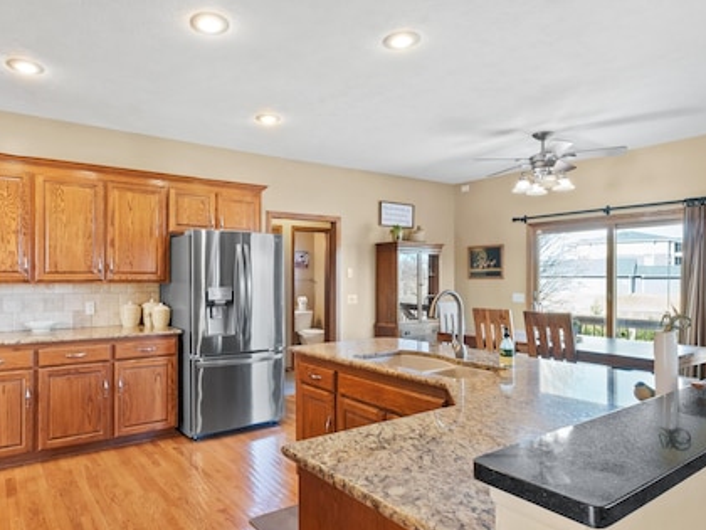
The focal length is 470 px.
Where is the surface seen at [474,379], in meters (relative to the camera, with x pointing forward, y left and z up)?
(2.21, -0.53, -0.52)

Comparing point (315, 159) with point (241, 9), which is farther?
point (315, 159)

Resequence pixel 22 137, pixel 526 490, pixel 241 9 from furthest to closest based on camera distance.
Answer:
pixel 22 137, pixel 241 9, pixel 526 490

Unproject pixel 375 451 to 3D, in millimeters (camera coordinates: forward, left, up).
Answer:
(1222, -51, -480)

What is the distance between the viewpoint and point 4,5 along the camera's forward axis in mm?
2073

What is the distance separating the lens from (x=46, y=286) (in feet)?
11.9

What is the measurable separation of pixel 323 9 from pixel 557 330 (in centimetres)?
292

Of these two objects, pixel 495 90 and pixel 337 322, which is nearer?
pixel 495 90

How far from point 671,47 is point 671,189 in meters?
2.42

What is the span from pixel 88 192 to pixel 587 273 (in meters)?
5.15

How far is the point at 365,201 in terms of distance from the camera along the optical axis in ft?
19.2

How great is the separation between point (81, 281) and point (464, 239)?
4801 millimetres

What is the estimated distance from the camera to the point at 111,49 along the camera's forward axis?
8.34 ft

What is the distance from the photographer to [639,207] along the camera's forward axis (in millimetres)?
5095

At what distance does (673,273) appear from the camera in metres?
4.99

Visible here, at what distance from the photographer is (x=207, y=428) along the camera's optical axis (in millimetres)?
3738

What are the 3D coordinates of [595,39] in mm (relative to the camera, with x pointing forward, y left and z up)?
(2739, -1273, 1204)

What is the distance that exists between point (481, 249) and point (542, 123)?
2.47 m

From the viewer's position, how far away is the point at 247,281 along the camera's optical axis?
401 cm

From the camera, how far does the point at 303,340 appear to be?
6.49 metres

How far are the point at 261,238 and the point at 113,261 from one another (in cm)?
125

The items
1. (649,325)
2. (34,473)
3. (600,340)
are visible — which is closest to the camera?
(34,473)

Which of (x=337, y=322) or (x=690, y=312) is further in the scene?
(x=337, y=322)
